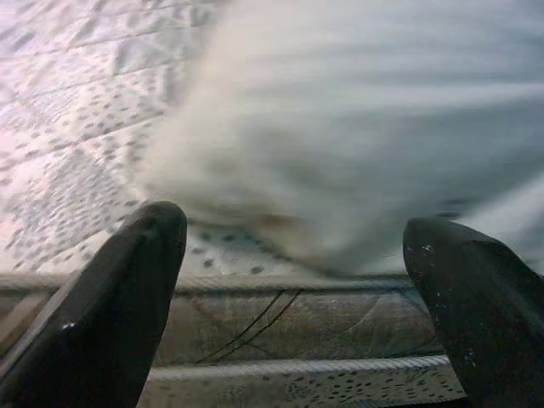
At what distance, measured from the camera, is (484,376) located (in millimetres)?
69

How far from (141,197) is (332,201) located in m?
0.153

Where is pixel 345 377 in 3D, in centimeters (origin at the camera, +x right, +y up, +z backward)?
(5.5, -14.0, -28.3)

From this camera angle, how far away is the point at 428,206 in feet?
0.551

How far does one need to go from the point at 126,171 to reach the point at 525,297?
279 mm

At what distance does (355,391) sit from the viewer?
0.311 metres

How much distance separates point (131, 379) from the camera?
0.070 m

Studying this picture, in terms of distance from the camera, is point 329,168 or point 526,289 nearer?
point 526,289

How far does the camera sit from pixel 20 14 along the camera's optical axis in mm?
491

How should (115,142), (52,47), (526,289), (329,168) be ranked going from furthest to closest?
1. (52,47)
2. (115,142)
3. (329,168)
4. (526,289)

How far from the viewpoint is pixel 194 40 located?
510 mm

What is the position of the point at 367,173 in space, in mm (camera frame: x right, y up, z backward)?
(44, 15, -171)

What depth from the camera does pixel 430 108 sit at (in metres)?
0.162

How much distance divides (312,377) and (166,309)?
8.83 inches

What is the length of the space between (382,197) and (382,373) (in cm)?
18.1

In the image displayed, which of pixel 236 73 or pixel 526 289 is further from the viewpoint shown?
pixel 236 73

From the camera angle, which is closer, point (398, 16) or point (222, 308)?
point (398, 16)

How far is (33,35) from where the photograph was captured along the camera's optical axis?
1.474 feet

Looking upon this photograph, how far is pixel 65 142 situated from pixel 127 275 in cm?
28.5

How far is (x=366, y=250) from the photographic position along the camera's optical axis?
0.187m

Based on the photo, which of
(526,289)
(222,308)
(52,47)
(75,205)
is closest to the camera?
(526,289)

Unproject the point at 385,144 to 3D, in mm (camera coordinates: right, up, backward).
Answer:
(51, 29, -165)
